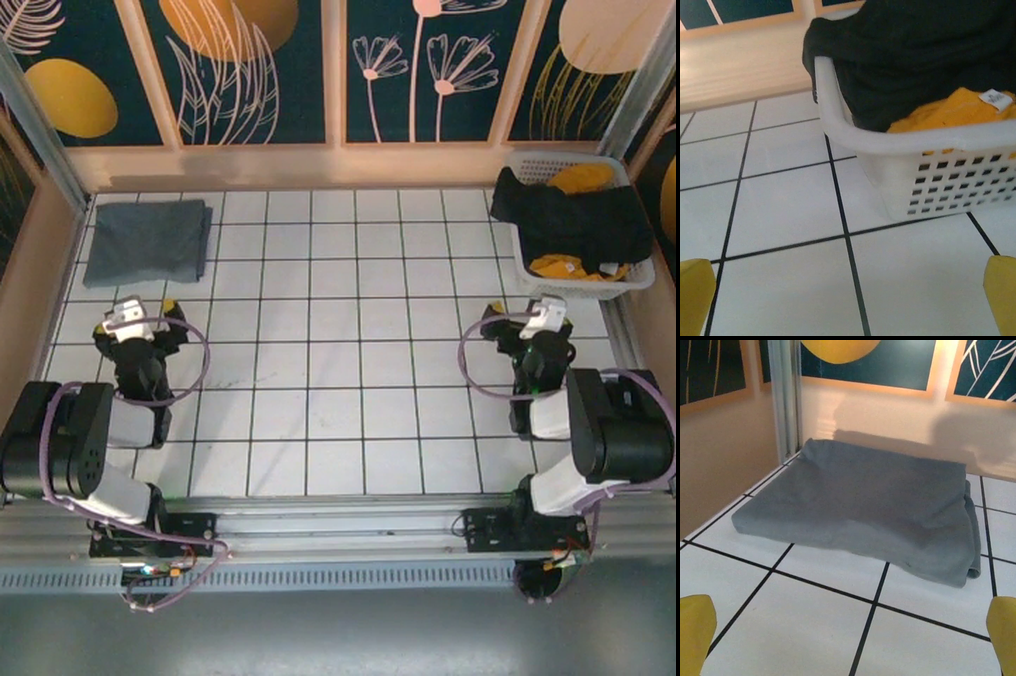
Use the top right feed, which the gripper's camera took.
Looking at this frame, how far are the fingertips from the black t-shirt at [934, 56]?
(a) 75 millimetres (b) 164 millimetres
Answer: b
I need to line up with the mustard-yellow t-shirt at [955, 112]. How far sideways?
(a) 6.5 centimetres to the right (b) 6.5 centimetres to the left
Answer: a
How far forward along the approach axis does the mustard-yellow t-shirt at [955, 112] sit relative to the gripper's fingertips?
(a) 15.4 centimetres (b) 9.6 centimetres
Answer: b
